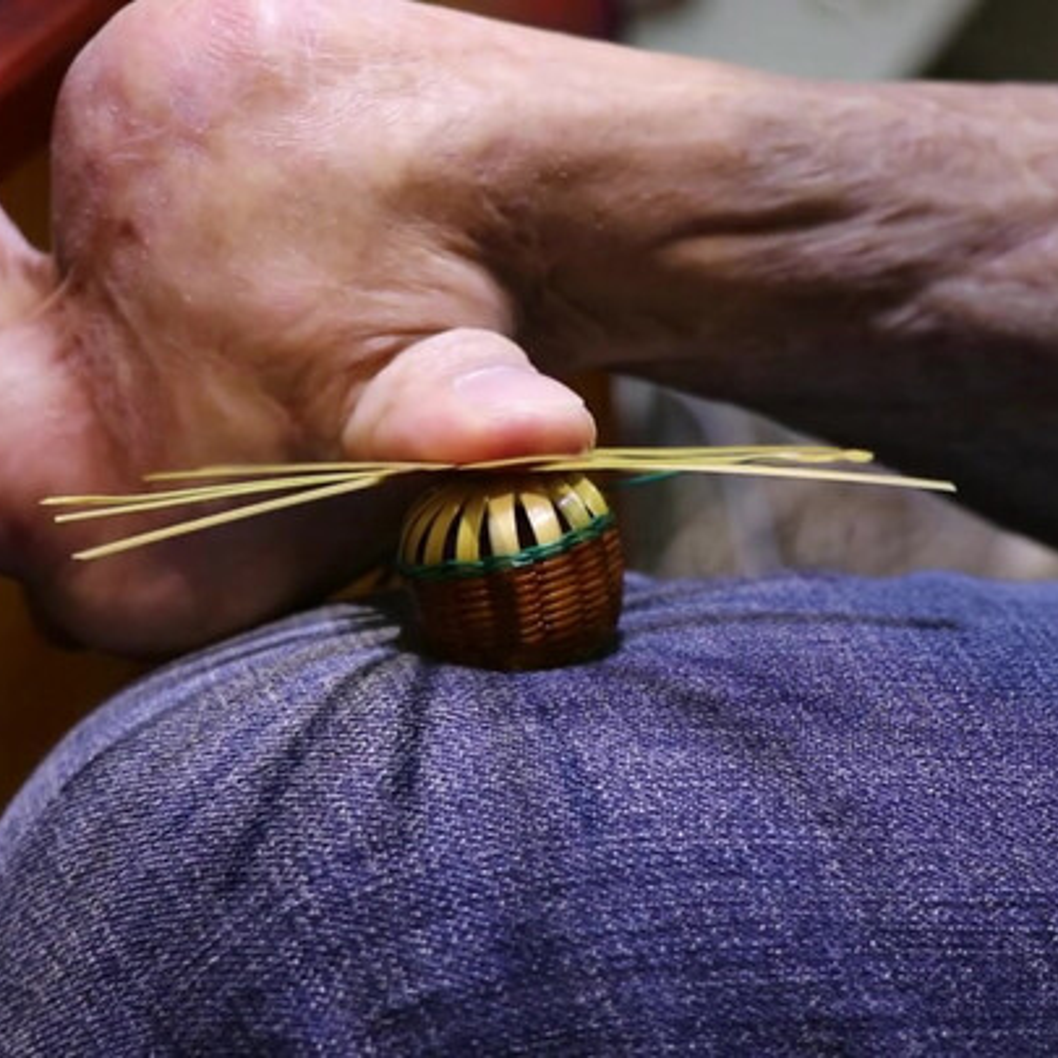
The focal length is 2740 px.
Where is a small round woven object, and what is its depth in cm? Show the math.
Position in the image: (513, 570)
Edge pixels: (400, 552), (620, 586)
Apparent span = √((620 − 400)² + (586 − 552)²) = 223 px
True span ≈ 3.8 cm
Depth = focal length × true span ÷ apparent span = 2740 × 3.8 ÷ 223 = 46.7 cm
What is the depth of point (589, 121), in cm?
53.7
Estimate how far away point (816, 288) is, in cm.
57.2
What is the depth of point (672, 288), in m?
0.561
